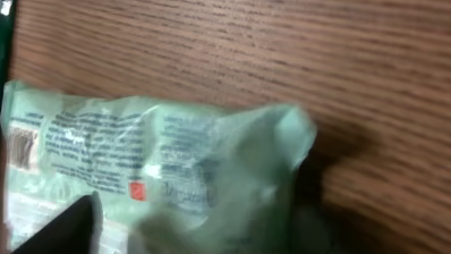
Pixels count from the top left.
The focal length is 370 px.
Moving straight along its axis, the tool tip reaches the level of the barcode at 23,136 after 0.056 metres.
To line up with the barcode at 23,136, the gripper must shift left.
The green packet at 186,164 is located 0.013 metres from the end effector's fingertips.
